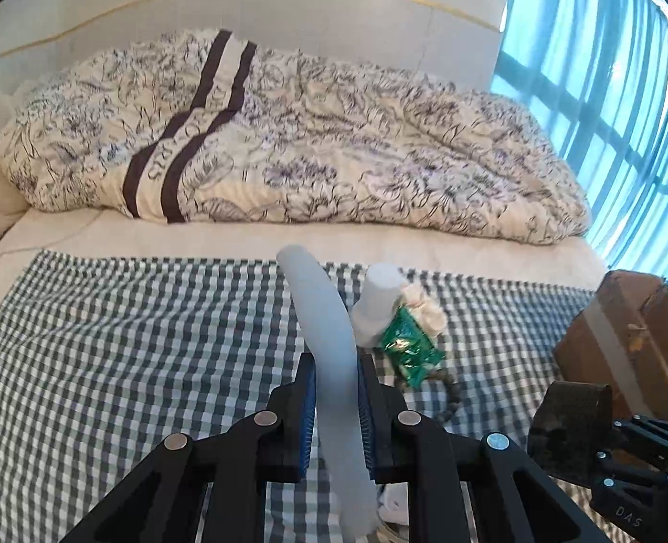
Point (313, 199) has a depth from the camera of 441 mm.
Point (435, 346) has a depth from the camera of 314 mm.
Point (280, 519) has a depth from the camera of 162 mm.
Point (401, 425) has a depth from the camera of 73 mm.
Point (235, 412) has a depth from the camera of 230 mm.
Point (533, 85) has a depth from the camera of 967 mm.
